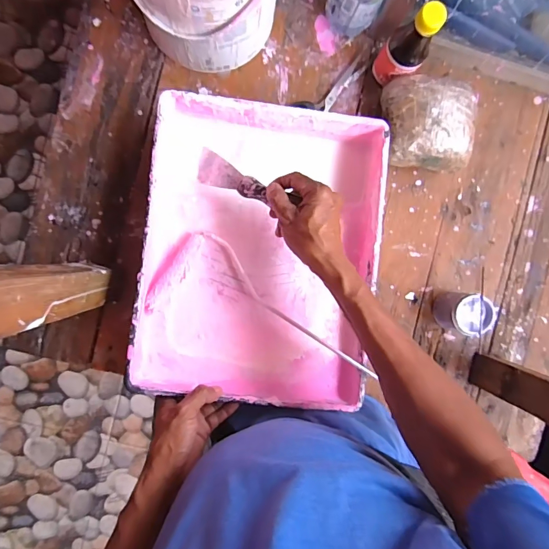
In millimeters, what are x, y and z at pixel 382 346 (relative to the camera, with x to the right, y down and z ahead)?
(99, 66, 365)

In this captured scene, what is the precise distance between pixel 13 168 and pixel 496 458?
144.1 centimetres

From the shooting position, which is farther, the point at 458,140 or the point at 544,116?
the point at 544,116

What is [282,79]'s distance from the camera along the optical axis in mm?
560

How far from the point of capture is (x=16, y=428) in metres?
1.257

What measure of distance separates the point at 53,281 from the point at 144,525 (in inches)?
9.28

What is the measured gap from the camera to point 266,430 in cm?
38.0

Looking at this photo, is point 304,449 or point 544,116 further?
point 544,116

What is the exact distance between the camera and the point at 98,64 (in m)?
0.539

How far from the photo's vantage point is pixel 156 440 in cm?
40.2

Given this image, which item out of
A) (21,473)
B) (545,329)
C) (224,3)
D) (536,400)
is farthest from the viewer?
(21,473)

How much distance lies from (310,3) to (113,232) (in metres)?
0.420

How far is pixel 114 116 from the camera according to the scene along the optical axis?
54.4 cm

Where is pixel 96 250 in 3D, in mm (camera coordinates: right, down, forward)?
(-242, -32, 543)

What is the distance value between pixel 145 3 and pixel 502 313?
2.051 ft

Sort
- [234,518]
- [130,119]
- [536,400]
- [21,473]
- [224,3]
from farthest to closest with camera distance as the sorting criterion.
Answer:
[21,473]
[130,119]
[536,400]
[224,3]
[234,518]

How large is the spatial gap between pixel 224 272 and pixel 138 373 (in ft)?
0.512

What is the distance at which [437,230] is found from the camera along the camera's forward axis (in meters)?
0.583

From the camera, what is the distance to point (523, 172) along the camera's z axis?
59.1 centimetres

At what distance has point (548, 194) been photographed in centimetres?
59.5

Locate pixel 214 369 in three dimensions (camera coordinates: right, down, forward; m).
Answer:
(-0.072, 0.114, 0.481)

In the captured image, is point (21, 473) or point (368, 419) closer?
point (368, 419)

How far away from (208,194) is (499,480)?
422mm
